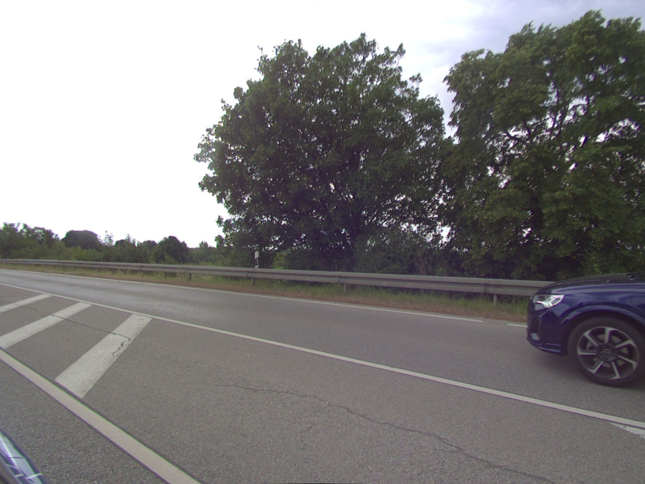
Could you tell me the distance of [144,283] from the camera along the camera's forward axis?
55.4 feet

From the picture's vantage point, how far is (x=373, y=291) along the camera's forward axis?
12.2 metres

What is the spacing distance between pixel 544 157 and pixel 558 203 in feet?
6.79

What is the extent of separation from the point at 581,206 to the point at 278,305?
8.13m

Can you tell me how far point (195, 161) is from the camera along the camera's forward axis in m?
17.3

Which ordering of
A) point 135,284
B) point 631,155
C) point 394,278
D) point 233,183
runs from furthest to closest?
point 135,284
point 233,183
point 631,155
point 394,278

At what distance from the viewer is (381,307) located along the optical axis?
945cm

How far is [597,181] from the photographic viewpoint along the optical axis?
10406 millimetres

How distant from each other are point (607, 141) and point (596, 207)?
3.11 meters

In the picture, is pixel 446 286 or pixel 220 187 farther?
pixel 220 187

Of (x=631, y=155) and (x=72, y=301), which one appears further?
(x=631, y=155)

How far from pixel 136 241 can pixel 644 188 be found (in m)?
28.4

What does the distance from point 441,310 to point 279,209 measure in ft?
26.2

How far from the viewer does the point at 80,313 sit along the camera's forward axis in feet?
30.2

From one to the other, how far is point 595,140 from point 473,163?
3449 millimetres

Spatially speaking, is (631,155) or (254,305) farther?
(631,155)

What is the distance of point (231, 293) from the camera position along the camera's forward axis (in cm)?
1287

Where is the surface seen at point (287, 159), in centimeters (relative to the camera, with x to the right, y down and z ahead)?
(-125, -289, 1443)

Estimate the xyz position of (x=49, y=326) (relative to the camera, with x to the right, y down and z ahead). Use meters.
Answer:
(-5.23, 1.57, 7.68)

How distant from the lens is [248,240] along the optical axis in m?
17.7

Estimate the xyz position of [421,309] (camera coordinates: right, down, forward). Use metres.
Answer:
(2.22, 1.47, 9.01)

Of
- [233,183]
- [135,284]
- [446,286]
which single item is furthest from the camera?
[135,284]

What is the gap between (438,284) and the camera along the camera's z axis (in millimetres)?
9312
